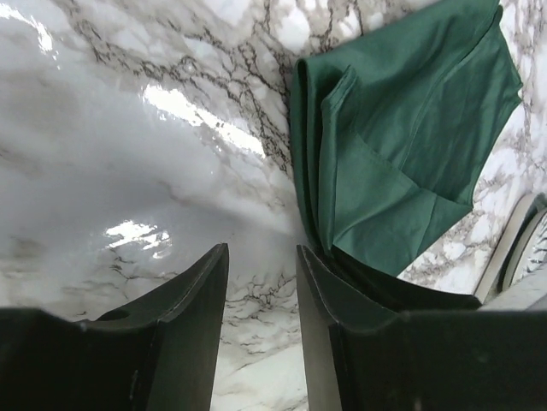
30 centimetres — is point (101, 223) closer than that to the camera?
Yes
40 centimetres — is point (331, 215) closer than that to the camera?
Yes
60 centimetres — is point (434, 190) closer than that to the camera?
Yes
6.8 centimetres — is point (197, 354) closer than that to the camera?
No
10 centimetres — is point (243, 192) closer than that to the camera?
No
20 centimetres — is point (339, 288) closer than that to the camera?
Yes
